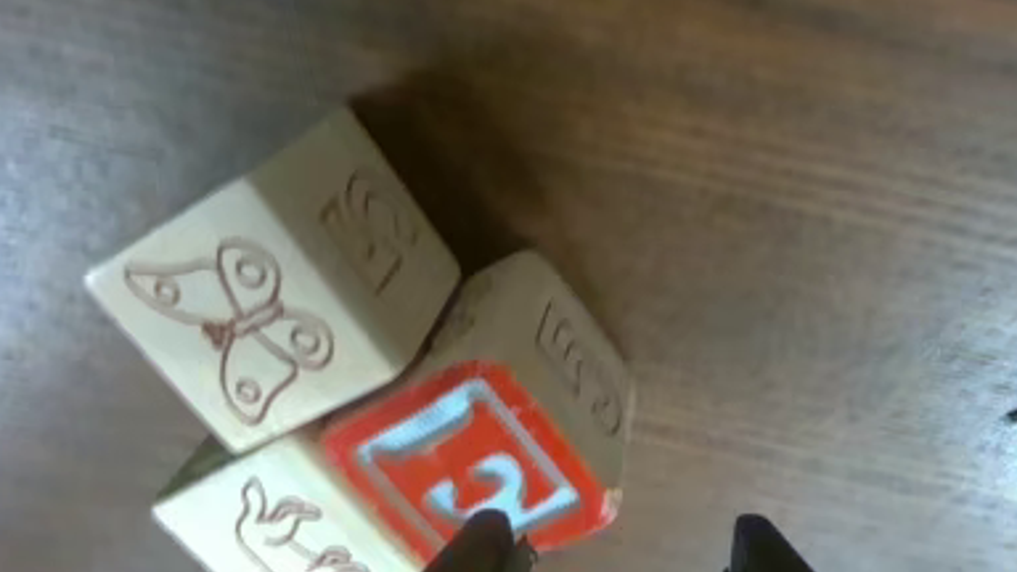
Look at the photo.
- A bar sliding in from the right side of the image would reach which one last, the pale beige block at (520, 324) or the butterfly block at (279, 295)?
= the butterfly block
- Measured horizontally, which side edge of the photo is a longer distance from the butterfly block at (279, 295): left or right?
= right
